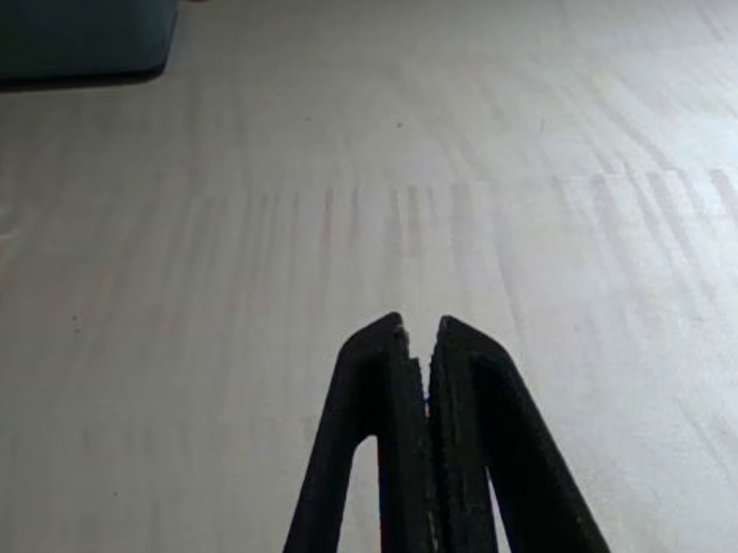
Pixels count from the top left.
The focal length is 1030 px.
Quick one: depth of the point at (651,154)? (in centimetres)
It's 35.6 cm away.
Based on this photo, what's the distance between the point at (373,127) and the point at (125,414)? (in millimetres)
Around 170 mm, point to point.
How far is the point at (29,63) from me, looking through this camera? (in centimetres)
Looks like 39.9 cm.
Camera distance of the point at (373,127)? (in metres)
Its depth is about 0.372 m.
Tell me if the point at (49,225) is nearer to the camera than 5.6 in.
No.
